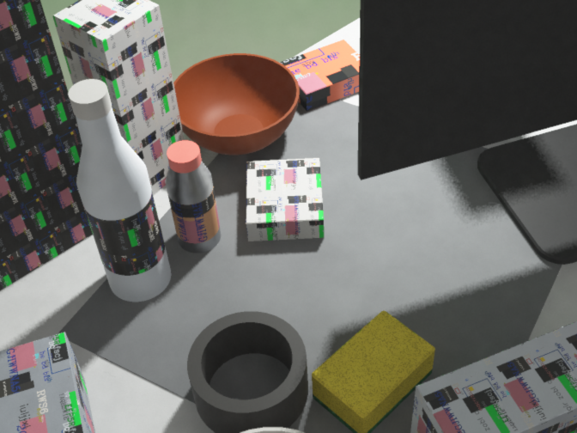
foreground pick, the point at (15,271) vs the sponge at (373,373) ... The sponge at (373,373).
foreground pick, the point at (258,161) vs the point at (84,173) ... The point at (84,173).
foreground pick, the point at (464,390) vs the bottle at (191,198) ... The point at (464,390).
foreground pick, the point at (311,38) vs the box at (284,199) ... The box at (284,199).
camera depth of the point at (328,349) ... 769 mm.
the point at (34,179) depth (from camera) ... 788 mm.
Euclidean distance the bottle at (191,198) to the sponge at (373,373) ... 236 mm.
